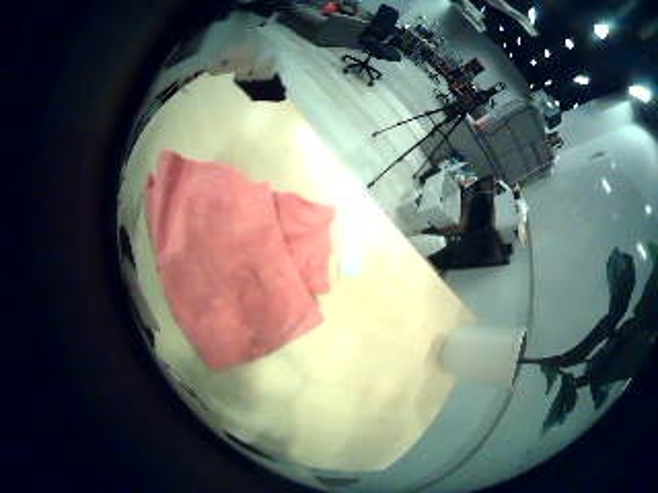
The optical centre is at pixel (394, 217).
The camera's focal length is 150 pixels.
> Could you check which is nearer to the camera, the surface at (443, 97) or the surface at (362, 251)?
The nearer one is the surface at (362, 251).
> Length of the straight line joining the surface at (375, 134) and the surface at (309, 298)?
Estimated: 161.2 cm.
> How far away from the viewer does the surface at (467, 138) sit?
150.9 cm or so.
> How far from the camera would you say the surface at (309, 298) is?
I'd estimate 18.2 cm.
> So which is further, the surface at (375, 134) or the surface at (338, 204)?
The surface at (375, 134), by depth.
> How distant is the surface at (338, 204) from the surface at (443, 97)?
Roughly 472.2 cm.
> How far is it from the surface at (362, 251) over to the surface at (286, 144)?
roughly 26.1 cm
